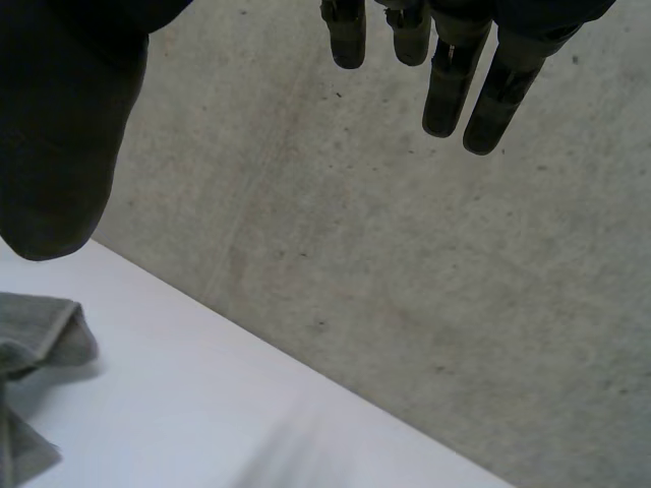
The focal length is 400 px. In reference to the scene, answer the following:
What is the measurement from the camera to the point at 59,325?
14.88 inches

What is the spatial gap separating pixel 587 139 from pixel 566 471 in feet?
1.59

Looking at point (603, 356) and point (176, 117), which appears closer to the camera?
point (603, 356)

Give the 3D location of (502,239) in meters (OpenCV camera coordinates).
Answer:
(0.267, -0.002, 0.590)

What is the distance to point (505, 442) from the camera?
60.9cm

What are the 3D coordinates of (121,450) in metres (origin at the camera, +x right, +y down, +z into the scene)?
(-0.188, 0.197, 0.372)

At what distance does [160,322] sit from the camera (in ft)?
1.97

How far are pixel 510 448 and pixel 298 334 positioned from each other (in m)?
0.37

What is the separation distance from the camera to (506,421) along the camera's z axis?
0.61 metres

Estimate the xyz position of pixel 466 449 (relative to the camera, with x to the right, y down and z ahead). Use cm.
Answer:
(22.7, 32.9, 62.4)

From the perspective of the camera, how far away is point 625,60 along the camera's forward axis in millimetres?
535

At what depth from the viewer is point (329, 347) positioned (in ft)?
2.19

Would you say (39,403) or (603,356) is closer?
(39,403)

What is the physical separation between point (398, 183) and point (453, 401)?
35.1 cm

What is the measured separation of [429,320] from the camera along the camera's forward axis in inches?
24.61

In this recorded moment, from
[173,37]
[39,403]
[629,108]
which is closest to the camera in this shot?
[39,403]

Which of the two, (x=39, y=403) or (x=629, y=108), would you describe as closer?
(x=39, y=403)

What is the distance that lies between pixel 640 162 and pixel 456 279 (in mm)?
290

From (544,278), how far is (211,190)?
552 millimetres

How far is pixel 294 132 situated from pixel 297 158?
4.2cm

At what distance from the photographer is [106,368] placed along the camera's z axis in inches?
18.05

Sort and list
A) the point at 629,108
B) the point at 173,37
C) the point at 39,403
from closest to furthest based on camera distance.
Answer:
the point at 39,403
the point at 629,108
the point at 173,37

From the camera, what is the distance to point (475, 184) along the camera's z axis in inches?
23.40
